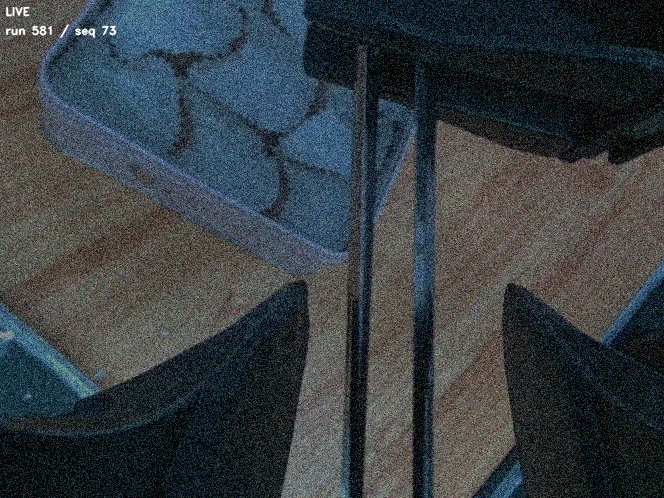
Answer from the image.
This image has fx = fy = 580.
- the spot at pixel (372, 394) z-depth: 380 millimeters
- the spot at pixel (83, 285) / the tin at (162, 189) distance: 65 millimeters
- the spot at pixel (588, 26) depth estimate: 123 millimeters
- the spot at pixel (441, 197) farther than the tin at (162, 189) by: 106 millimeters
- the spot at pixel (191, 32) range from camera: 341 millimeters
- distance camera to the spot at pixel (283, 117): 356 millimeters
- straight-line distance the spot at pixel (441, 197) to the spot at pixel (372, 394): 154 millimeters
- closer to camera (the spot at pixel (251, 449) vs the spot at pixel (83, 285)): The spot at pixel (251, 449)
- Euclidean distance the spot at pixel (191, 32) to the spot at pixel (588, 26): 268 millimeters
